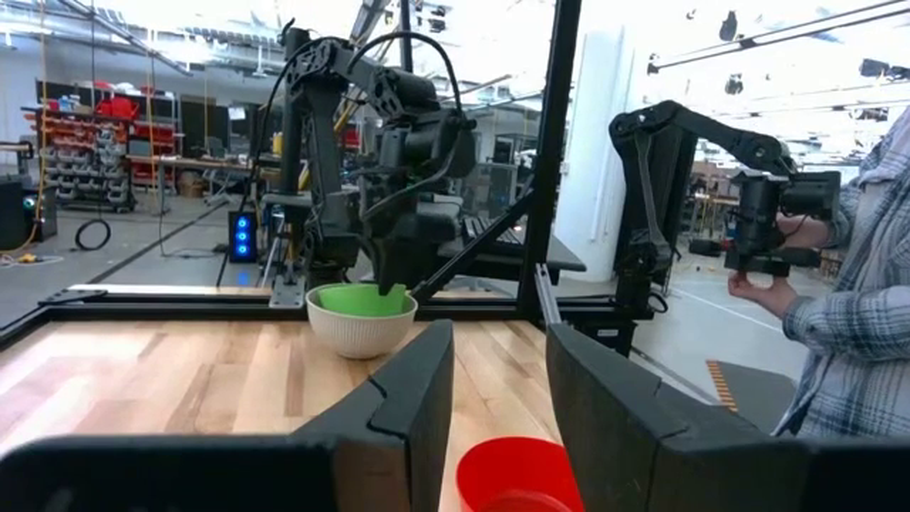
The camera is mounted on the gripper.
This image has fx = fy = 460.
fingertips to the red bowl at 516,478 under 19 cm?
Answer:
nope
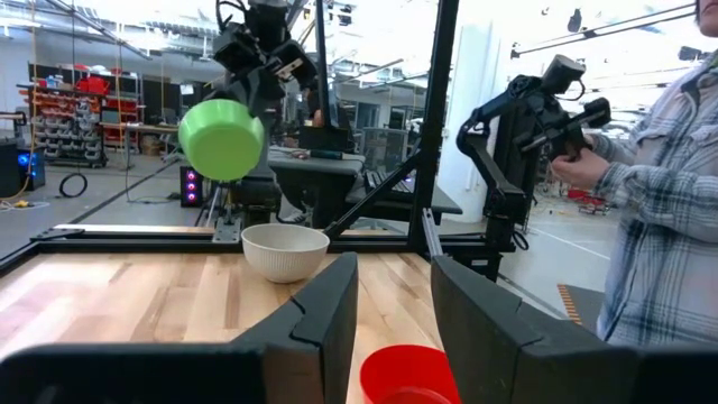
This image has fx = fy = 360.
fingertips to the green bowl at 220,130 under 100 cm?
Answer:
yep
